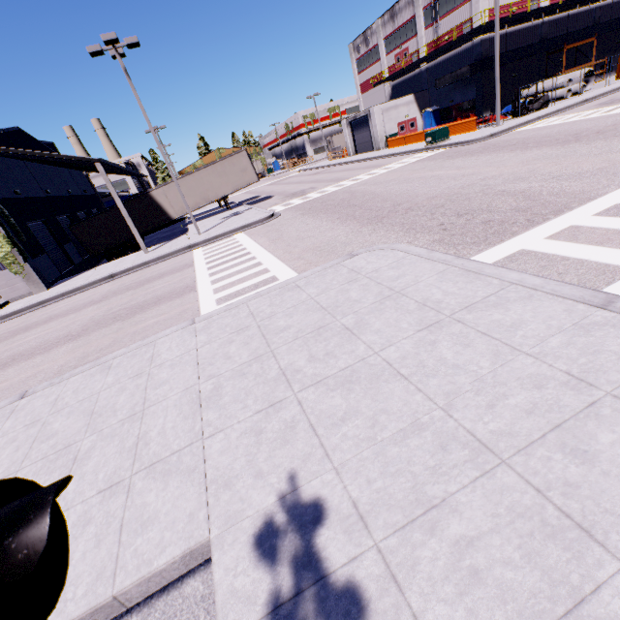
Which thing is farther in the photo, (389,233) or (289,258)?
(289,258)

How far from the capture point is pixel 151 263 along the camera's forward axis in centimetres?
1664

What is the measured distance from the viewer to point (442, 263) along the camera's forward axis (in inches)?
243

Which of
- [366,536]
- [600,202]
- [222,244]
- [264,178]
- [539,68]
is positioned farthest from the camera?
[264,178]

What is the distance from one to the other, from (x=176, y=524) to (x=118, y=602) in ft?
2.08

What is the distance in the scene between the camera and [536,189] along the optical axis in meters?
9.30

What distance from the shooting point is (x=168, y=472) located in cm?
351

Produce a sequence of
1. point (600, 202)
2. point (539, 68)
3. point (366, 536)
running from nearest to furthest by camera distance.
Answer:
point (366, 536) < point (600, 202) < point (539, 68)

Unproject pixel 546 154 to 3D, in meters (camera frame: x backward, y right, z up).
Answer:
(-12.78, 9.77, 6.41)

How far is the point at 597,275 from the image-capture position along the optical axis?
4832 millimetres

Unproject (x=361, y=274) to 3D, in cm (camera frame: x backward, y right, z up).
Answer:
(-682, 114, 78)

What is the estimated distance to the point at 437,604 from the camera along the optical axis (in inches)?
77.0

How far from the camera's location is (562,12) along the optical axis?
3269cm

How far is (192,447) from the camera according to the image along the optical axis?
3.74 metres

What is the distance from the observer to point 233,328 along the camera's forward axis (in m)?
6.29

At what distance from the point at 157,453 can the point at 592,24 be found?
2230 inches

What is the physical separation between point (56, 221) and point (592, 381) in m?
30.5

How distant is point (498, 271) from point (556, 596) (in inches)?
175

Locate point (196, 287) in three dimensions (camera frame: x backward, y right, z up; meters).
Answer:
(-10.64, -3.91, 0.78)

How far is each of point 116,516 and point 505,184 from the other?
1321 centimetres

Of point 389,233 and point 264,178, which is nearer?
point 389,233

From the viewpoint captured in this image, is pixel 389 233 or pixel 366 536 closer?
pixel 366 536

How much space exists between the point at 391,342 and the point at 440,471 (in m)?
1.98
